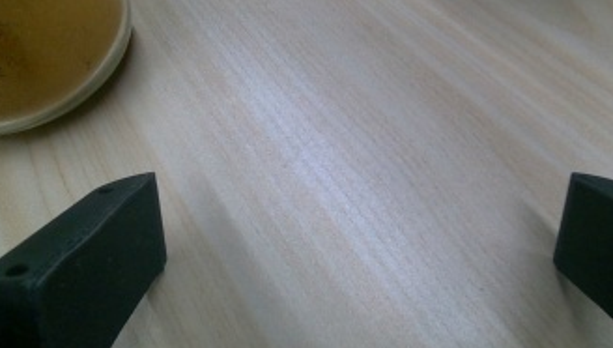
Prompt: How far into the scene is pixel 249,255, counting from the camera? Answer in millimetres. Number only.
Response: 134

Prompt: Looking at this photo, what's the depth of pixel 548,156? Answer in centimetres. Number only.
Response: 14.3

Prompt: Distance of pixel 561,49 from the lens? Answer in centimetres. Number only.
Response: 16.3

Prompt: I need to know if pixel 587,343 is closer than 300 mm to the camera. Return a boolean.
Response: True

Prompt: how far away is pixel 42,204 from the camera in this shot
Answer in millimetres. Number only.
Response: 148

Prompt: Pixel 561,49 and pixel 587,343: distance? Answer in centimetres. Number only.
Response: 11.5

